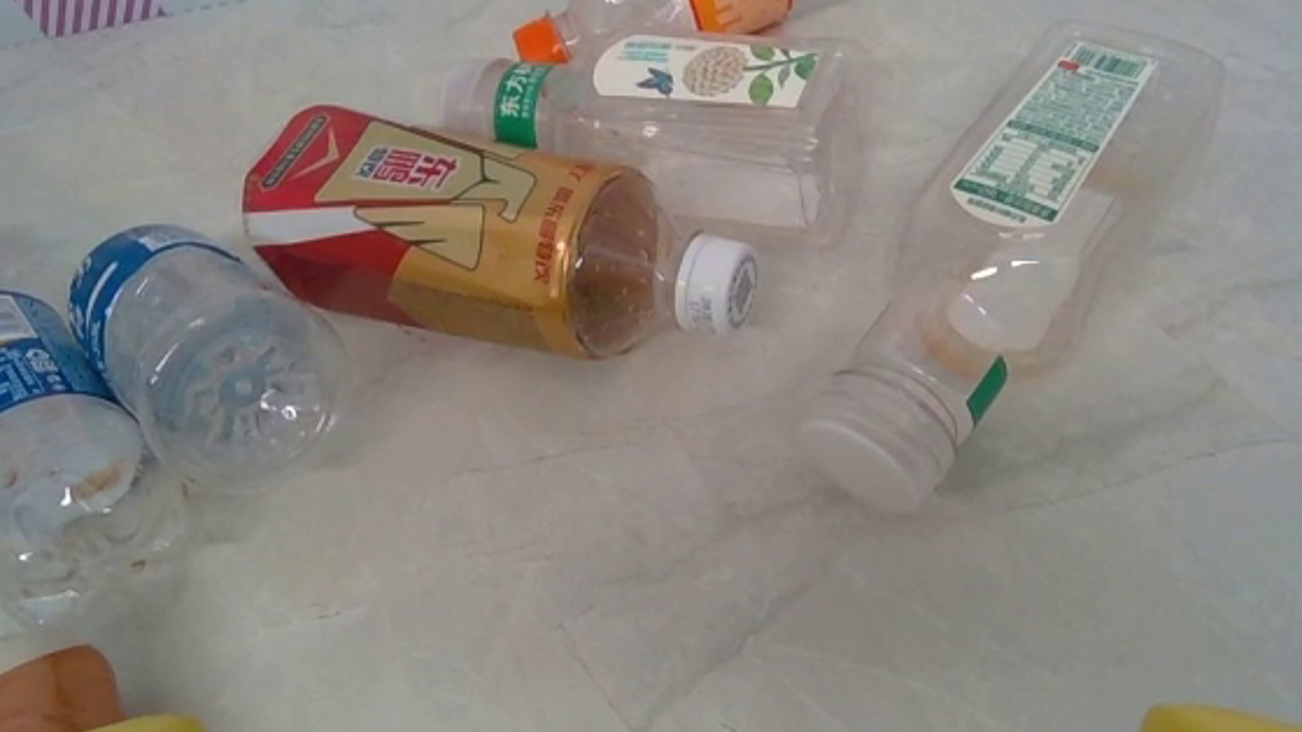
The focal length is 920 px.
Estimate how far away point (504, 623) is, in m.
0.283
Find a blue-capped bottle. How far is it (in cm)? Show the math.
Position in the image: (229, 374)
Edge pixels: (145, 435), (256, 276)
Apparent size = √((256 − 145)² + (435 − 276)²) = 194 px
True size ≈ 6.1 cm
Distance = focal length × true size / apparent size = 920 × 6.1 / 194 = 28.9 cm
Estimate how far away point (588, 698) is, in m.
0.265
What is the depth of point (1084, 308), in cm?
29.4
